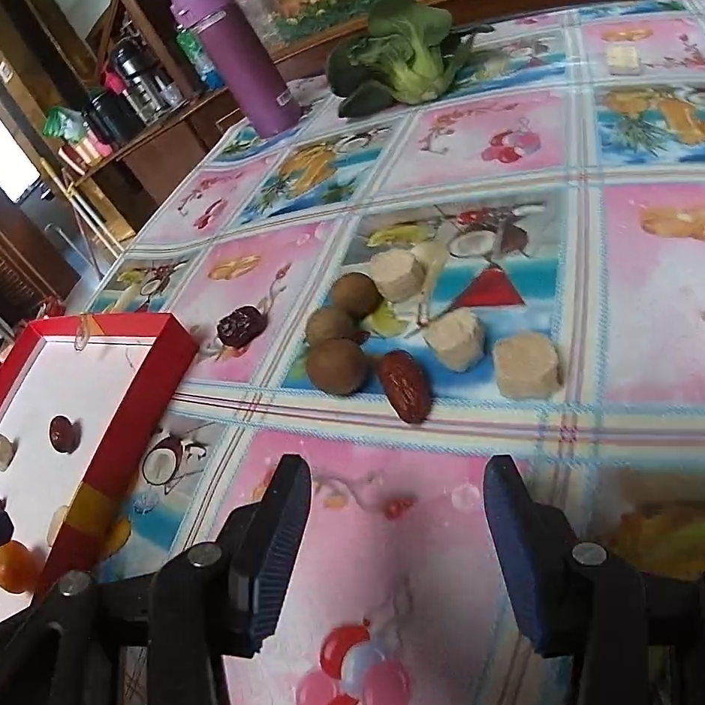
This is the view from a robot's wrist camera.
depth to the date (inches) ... 7
